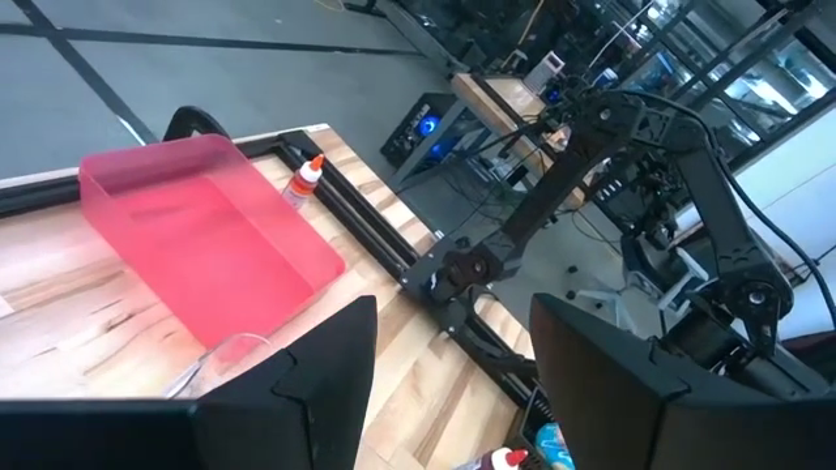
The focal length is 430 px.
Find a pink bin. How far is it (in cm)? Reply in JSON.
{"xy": [184, 208], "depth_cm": 53.6}
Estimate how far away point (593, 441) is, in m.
0.077
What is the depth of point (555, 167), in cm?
56.6
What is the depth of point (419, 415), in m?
0.560
